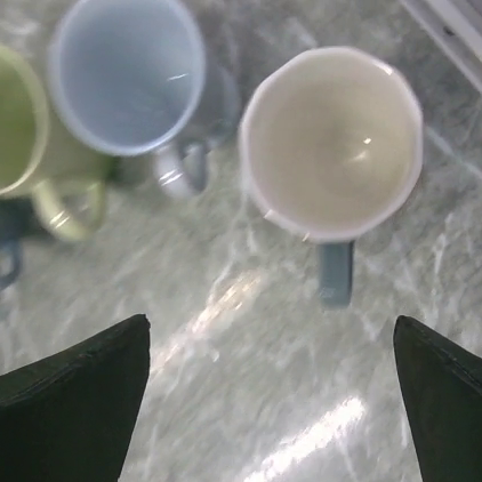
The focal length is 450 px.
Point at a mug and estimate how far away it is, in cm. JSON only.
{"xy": [330, 139], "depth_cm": 30.7}
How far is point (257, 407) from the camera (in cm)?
34.5
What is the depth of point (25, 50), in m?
0.34
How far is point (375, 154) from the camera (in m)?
0.30
